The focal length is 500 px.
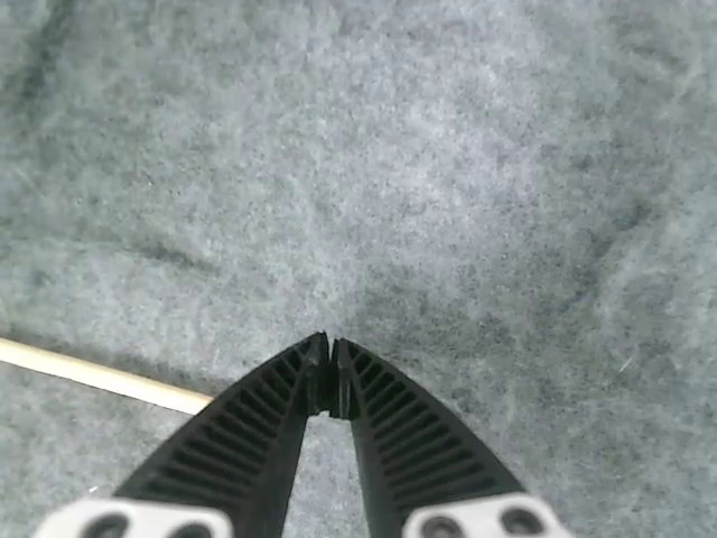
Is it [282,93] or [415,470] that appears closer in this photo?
[415,470]

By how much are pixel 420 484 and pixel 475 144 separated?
0.311 ft

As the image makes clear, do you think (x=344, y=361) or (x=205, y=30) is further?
(x=205, y=30)

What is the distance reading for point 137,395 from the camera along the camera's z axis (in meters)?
0.139

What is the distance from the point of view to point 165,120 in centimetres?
14.1

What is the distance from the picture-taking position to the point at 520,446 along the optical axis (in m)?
0.141

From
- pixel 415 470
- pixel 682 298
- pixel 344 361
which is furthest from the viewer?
pixel 682 298

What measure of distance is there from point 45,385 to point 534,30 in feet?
0.552

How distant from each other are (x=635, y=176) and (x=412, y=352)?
3.12 inches

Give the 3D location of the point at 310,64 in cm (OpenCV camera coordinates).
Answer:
(-1.6, -5.7, 14.2)

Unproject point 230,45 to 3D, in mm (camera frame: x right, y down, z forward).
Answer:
(-39, -62, 141)

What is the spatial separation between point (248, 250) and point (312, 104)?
45 mm

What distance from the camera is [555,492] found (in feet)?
0.461

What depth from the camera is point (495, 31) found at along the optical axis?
142 mm

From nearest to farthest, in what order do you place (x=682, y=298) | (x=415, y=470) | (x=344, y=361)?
(x=415, y=470)
(x=344, y=361)
(x=682, y=298)

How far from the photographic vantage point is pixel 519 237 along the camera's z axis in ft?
0.467

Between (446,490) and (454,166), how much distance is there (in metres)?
0.090

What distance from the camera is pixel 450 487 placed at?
0.270 ft

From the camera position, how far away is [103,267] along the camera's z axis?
0.460 ft

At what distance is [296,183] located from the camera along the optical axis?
0.142 m

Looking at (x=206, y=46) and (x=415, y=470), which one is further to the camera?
(x=206, y=46)

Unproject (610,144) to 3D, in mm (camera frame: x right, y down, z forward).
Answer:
(67, -35, 142)

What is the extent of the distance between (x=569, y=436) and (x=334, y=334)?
0.071 metres
